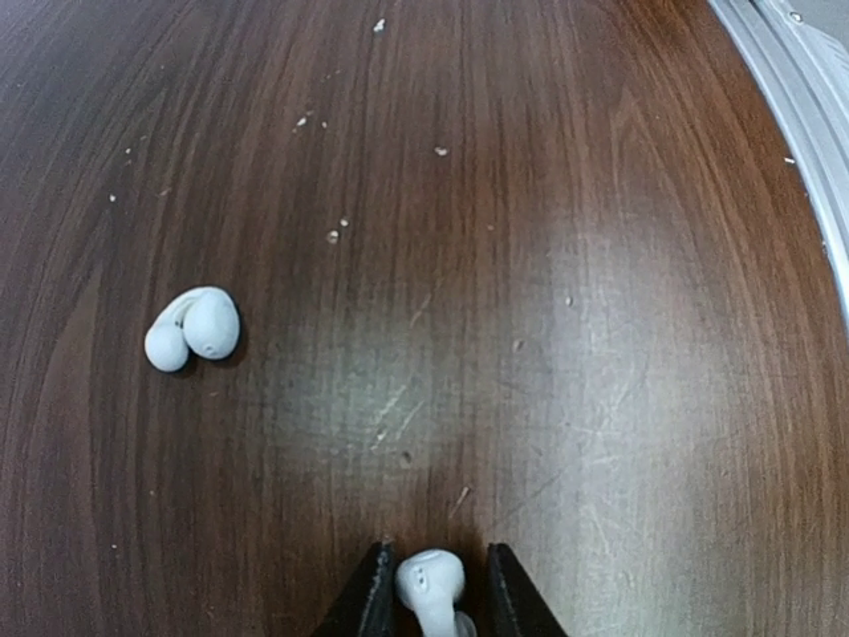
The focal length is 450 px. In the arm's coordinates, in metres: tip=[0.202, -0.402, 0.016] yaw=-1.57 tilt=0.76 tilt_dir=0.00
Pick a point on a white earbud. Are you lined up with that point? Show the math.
White earbud: pixel (199, 321)
Going straight down, the gripper lands at: (441, 563)
Offset right in the image ~ -0.060 m
Offset up in the image ~ 0.055 m
Image right, in the arm's axes = (cos(yaw), sin(yaw)) = (cos(-1.57), sin(-1.57)) = (0.001, -1.000)
Image up, in the arm's axes = (-sin(yaw), cos(yaw)) = (1.000, 0.001)
Move = offset right * image right + offset up * image up = -0.060 * (0.001, -1.000) + 0.055 * (1.000, 0.001) = (0.055, 0.060) m
Target = tip + move = (0.202, -0.402) + (0.055, 0.060) = (0.257, -0.342) m
Length of the move = sqrt(0.055**2 + 0.060**2) = 0.081 m
Lined up (within 0.02 m)? 0.081 >= 0.02, so no
